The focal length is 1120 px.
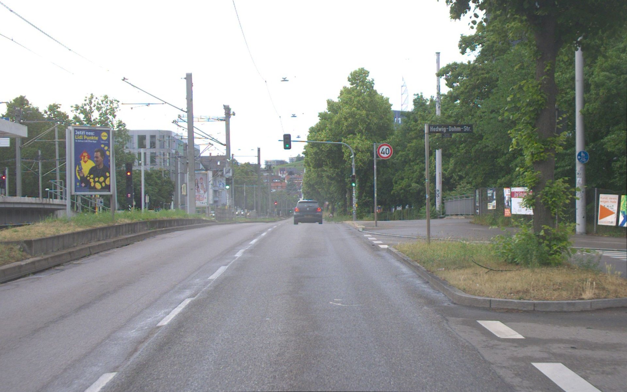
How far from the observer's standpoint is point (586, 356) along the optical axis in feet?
31.6

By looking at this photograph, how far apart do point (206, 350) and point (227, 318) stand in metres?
2.43

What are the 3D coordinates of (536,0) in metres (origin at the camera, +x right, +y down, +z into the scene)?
(3.33, -2.81, 16.57)

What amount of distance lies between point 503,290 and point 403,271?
5.12 metres

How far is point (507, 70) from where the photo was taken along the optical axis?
1609 inches

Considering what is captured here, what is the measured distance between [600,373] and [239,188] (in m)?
69.0

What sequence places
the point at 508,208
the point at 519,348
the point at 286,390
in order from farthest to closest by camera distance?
the point at 508,208
the point at 519,348
the point at 286,390

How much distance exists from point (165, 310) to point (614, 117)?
28501mm

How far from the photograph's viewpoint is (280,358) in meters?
9.41

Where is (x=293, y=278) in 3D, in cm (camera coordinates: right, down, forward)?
(-28, 134, 1745)

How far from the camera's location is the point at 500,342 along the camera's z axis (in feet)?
34.2

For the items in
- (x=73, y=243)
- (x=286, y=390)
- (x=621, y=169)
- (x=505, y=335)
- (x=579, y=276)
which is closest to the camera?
(x=286, y=390)

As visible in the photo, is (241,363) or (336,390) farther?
(241,363)

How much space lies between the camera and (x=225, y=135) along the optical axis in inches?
3036

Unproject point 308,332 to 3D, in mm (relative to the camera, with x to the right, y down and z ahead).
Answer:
(-32, 1385, 11097)

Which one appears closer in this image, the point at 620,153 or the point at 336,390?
the point at 336,390

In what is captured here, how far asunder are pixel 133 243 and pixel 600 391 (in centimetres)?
2189

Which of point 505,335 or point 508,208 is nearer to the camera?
point 505,335

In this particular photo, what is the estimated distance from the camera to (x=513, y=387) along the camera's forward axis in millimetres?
8155

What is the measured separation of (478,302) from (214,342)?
4.13 metres

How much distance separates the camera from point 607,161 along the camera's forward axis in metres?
39.6

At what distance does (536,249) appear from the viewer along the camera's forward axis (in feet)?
52.5

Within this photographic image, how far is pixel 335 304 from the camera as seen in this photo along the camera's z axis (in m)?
13.6
